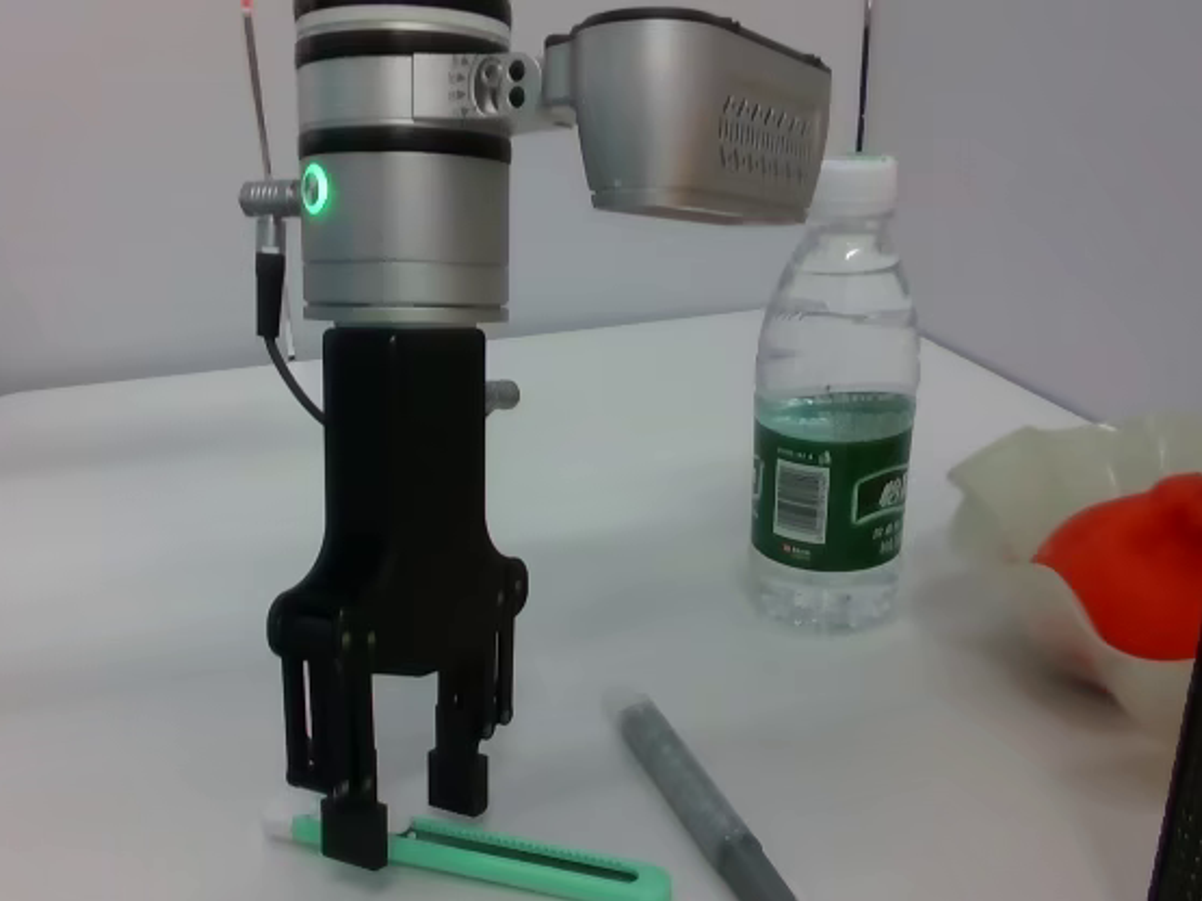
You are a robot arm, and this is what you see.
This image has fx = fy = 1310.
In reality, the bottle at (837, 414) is 5.9 centimetres wide.
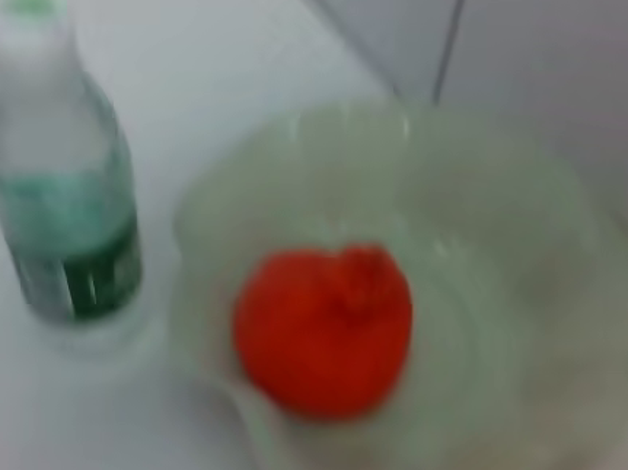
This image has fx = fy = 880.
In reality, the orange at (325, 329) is 8.2 centimetres wide.
